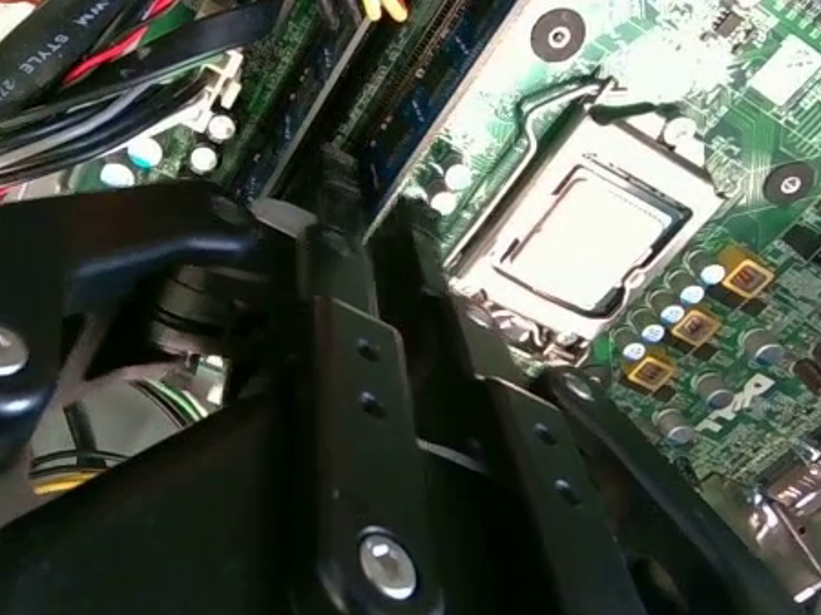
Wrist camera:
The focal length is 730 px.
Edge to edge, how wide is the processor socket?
Looks like 5.4 cm.
